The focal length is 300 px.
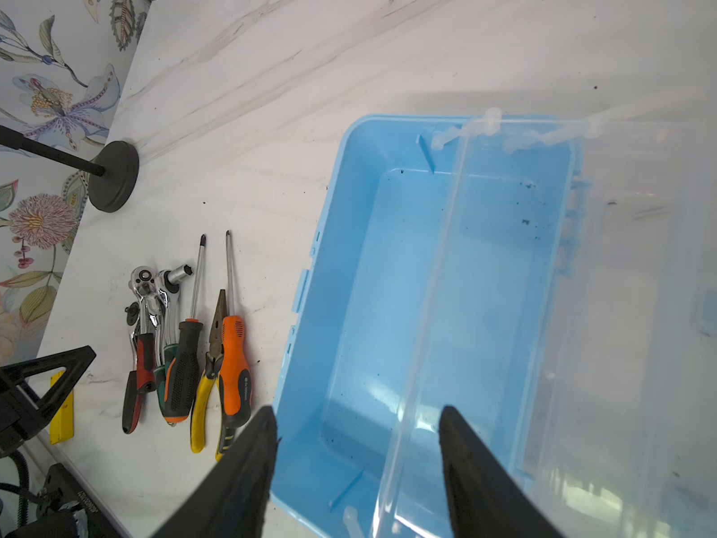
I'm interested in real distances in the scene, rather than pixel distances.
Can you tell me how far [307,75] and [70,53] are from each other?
1.582ft

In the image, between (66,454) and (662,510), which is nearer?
(662,510)

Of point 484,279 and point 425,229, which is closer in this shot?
point 484,279

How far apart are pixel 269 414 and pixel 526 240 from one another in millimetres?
216

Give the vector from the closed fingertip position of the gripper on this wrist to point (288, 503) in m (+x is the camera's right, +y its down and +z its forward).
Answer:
(-0.045, 0.100, 0.111)

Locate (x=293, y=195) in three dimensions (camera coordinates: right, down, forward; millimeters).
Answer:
(-73, -78, 333)

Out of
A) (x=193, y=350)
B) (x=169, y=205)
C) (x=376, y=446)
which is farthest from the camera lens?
(x=169, y=205)

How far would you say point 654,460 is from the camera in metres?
0.19

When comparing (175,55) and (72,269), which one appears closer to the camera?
(175,55)

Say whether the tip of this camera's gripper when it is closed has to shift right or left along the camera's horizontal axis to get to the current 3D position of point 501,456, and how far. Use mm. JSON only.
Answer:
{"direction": "right", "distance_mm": 103}

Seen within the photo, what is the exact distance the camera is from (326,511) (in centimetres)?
20.8

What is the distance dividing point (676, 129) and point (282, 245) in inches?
13.09

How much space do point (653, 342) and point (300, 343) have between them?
0.23 m

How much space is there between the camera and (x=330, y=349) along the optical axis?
0.876 ft

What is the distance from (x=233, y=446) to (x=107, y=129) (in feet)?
2.41

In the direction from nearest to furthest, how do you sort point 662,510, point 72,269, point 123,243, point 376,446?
point 662,510 → point 376,446 → point 123,243 → point 72,269

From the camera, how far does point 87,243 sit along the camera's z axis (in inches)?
19.67

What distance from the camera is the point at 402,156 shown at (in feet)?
0.84

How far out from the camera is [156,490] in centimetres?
35.7

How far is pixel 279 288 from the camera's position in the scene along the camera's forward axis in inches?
12.74

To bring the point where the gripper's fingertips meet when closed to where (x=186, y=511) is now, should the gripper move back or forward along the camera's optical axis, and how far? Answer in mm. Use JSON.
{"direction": "back", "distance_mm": 36}

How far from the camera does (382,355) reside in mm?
264

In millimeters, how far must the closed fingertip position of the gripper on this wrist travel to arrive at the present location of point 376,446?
186

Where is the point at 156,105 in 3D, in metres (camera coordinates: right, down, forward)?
(-0.328, -0.250, 0.474)

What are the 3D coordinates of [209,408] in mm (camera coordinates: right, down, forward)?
(-166, 145, 341)

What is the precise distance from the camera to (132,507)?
0.37 metres

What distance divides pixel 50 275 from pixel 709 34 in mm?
899
